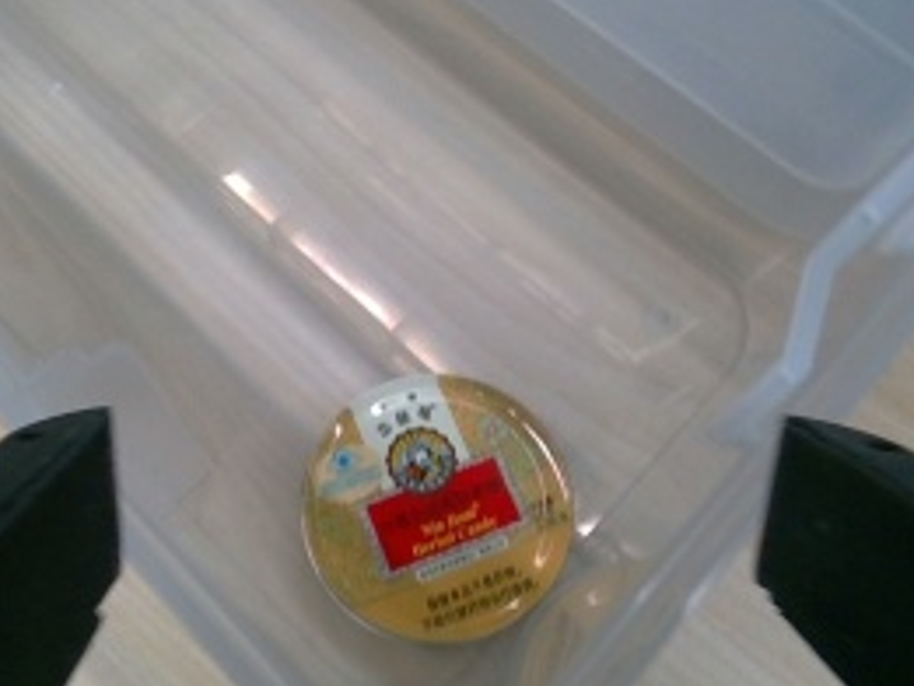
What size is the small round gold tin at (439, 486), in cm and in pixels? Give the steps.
Physical size ~ 6.9 cm
Endpoints: (439, 376), (439, 642)
Size in pixels = 642 - 376 = 266 px
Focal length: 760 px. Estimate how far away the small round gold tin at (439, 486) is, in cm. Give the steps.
Depth = focal length * physical size / size in pixels = 760 * 6.9 / 266 = 19.7 cm
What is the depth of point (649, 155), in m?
0.27
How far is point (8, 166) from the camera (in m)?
0.26
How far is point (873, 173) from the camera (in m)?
0.27
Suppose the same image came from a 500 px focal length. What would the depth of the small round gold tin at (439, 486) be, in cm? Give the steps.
Depth = focal length * physical size / size in pixels = 500 * 6.9 / 266 = 13.0 cm
